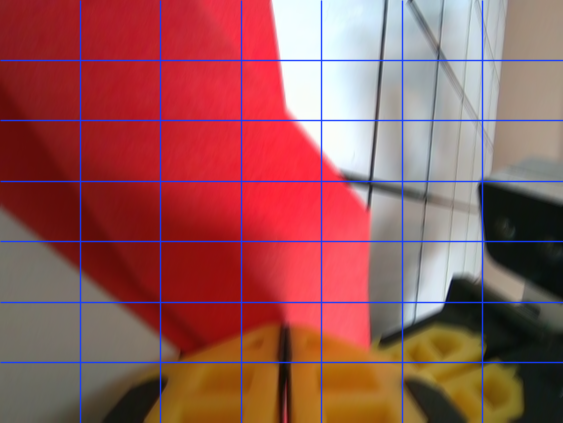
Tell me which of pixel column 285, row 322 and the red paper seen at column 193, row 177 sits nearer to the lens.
The red paper seen at column 193, row 177

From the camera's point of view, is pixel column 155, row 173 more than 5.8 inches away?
No

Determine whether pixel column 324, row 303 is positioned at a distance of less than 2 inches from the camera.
No

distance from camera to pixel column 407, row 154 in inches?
7.9 inches

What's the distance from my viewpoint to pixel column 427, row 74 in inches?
8.7 inches

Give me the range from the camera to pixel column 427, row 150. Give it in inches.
9.2 inches

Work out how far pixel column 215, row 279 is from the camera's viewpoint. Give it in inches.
3.2 inches

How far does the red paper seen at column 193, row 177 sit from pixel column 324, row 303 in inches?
2.3 inches

